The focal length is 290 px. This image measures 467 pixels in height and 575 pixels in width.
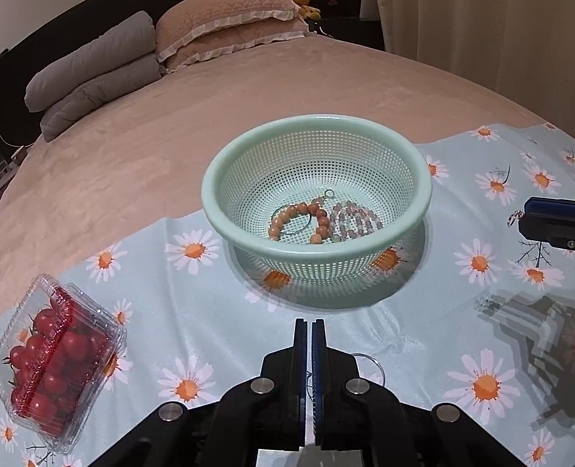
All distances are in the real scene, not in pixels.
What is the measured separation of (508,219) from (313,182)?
247 millimetres

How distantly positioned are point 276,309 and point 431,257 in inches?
6.24

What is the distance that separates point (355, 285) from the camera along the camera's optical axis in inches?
10.05

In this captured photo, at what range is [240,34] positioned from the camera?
1.09 m

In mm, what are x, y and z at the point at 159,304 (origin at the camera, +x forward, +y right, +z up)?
(262, -126, -67)

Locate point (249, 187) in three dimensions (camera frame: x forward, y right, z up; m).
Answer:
(0.330, -0.044, 0.053)

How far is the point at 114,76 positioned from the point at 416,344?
4.372 feet

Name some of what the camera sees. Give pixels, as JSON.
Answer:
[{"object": "pale bead bracelet", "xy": [358, 220]}]

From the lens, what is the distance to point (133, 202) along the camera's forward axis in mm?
389

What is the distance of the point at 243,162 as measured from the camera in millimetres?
313

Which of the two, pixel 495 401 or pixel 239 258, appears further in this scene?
pixel 239 258

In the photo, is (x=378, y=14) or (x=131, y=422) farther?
(x=378, y=14)

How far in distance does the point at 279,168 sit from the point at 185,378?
0.831 feet

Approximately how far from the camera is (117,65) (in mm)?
919

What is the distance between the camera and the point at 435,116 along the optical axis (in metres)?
0.45

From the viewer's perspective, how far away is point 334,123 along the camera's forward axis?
32.1 centimetres

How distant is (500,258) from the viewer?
24.9cm

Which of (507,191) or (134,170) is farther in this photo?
(134,170)
